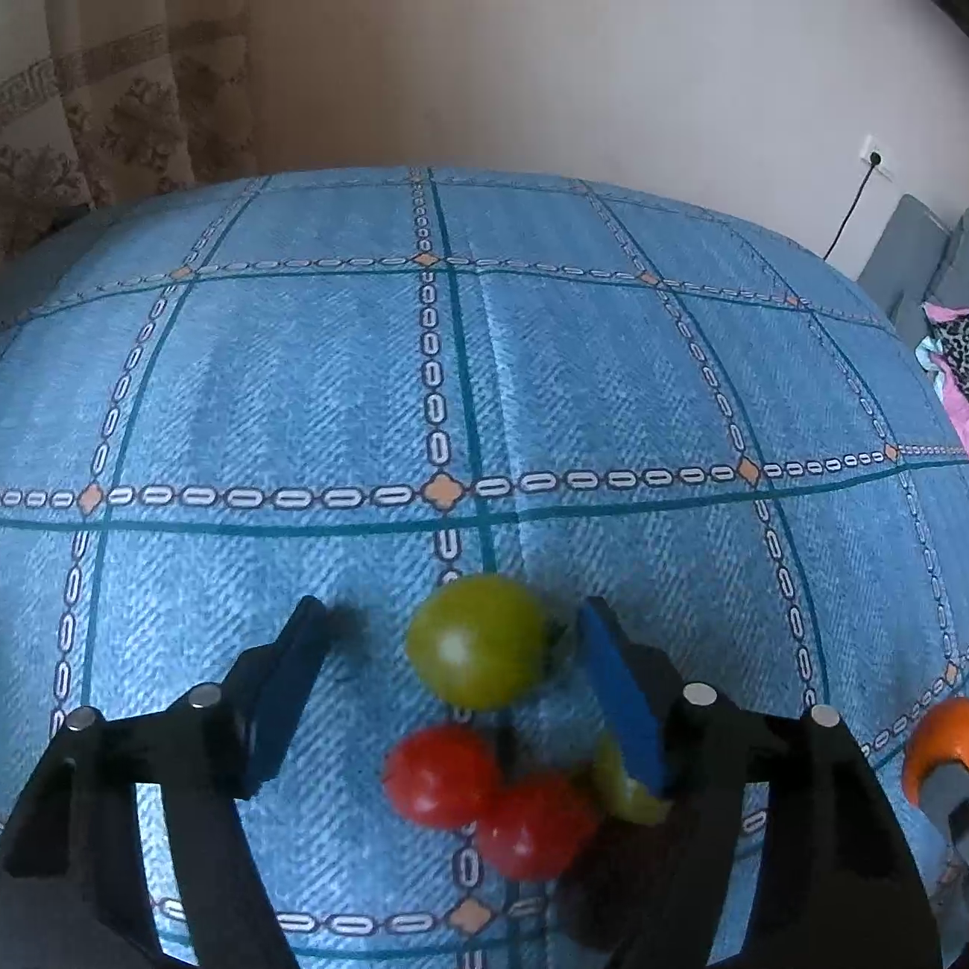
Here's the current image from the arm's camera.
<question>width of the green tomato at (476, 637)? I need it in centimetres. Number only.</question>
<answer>3.3</answer>
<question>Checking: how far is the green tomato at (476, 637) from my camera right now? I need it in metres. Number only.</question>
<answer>0.097</answer>
